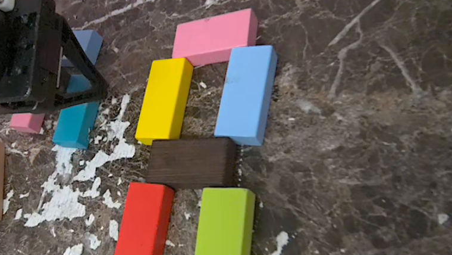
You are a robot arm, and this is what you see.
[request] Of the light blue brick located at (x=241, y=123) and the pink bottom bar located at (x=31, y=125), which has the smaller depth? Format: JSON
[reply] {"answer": "light blue brick"}
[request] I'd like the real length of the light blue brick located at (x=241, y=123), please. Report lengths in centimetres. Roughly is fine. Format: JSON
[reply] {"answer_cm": 6}
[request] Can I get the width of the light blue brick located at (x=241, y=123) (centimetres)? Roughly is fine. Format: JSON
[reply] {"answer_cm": 3}
